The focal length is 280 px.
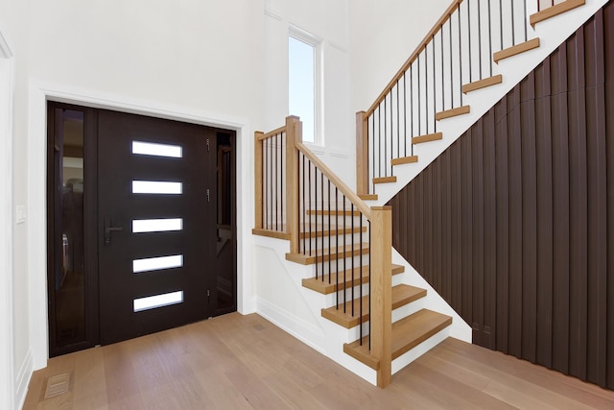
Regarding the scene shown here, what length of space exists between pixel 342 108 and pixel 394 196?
2.33 meters

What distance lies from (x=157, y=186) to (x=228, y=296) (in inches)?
55.5

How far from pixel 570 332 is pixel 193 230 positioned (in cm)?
326

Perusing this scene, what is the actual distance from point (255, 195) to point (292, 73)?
2.19 meters

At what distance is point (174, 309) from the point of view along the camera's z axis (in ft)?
9.16

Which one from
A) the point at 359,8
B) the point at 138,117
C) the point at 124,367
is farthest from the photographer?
the point at 359,8

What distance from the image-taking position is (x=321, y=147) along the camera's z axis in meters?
4.41

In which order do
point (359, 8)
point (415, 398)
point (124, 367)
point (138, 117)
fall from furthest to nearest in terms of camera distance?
point (359, 8)
point (138, 117)
point (124, 367)
point (415, 398)

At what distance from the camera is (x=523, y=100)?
86.3 inches

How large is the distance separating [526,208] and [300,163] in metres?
1.94

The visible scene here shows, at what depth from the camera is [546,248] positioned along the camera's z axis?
2.09m

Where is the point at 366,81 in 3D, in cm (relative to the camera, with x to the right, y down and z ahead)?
(98, -202, 456)

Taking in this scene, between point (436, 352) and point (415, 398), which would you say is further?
point (436, 352)

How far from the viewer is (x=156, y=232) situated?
107 inches

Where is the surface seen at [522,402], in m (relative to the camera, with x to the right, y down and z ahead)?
(1.33, 1.22, 1.72)

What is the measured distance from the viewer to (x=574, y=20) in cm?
193

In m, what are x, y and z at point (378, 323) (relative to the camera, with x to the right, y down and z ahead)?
(0.48, 0.80, 1.89)

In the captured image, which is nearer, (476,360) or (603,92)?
(603,92)

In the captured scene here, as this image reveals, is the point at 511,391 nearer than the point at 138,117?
Yes

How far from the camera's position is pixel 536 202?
213 centimetres

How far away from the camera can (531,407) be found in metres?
1.68

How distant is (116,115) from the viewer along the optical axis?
2.50 m

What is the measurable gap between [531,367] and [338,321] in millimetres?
1476
